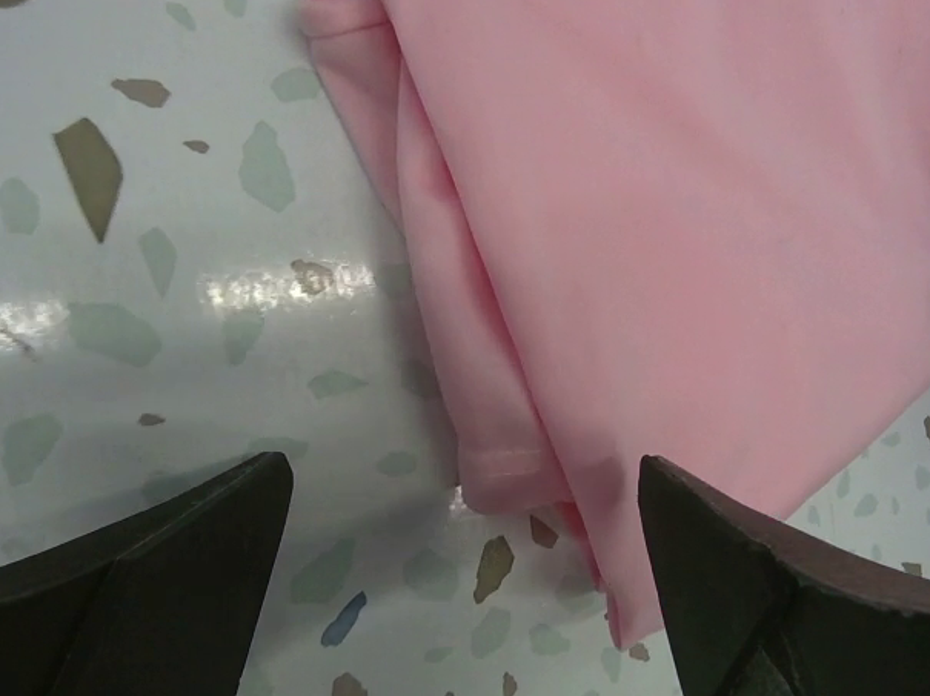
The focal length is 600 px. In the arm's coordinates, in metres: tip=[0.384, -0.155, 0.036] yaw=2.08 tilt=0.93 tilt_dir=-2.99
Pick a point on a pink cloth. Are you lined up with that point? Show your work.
Pink cloth: pixel (686, 214)
Going straight down, the gripper lands at: (425, 454)
Gap right in the image ≈ 0.075 m
Gap up in the image ≈ 0.073 m
Image right, in the arm's axes = (cos(yaw), sin(yaw)) = (cos(2.08), sin(2.08)) = (-0.487, 0.873)
Image up, in the arm's axes = (-sin(yaw), cos(yaw)) = (-0.873, -0.487)
Move = gap right × image right + gap up × image up = 0.075 × (-0.487, 0.873) + 0.073 × (-0.873, -0.487) = (-0.100, 0.030) m
New position = tip + move = (0.384, -0.155) + (-0.100, 0.030) = (0.284, -0.125) m
Length of the move = √((-0.100)² + 0.030²) = 0.104 m
Lined up (within 0.02 m)? 0.104 ≥ 0.02, so no
